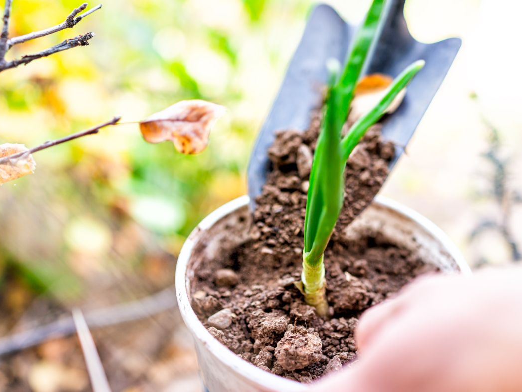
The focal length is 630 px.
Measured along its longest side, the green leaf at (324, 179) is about 8.6 centimeters.
